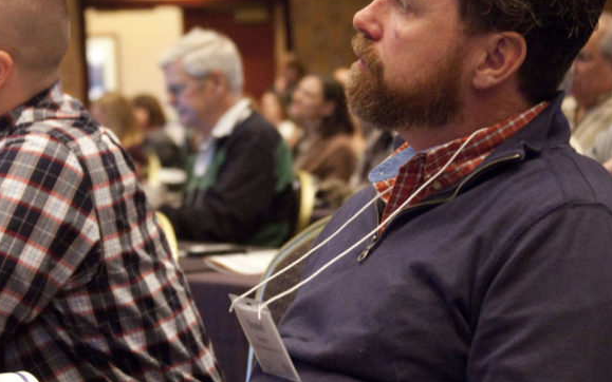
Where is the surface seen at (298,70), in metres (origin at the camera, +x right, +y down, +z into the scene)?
(-0.06, -1.00, 10.30)

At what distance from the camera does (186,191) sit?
17.4 ft

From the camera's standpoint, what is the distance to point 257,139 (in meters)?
4.67

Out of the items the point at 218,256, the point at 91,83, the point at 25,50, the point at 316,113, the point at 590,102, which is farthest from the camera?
the point at 91,83

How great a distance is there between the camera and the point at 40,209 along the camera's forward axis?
1815mm

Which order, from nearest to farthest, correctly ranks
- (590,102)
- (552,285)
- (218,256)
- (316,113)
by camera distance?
(552,285)
(218,256)
(590,102)
(316,113)

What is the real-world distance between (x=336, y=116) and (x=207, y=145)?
6.44 ft

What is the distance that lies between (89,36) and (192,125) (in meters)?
8.96

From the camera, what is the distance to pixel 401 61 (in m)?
1.42

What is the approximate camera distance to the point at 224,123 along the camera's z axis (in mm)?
4828

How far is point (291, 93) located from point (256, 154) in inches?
231

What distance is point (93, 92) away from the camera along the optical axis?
44.5ft

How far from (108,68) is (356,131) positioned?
646cm

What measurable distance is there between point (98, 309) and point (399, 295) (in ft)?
2.42

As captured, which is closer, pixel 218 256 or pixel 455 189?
pixel 455 189

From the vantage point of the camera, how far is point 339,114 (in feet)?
22.4

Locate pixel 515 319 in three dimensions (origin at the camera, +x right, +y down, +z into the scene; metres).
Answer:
(0.20, 0.12, 1.20)

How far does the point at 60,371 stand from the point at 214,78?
336 cm

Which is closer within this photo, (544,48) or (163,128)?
(544,48)

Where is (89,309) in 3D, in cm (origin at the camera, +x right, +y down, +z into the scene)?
(-33, 18, 190)

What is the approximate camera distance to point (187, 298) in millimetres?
2061

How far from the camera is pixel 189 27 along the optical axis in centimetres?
1288
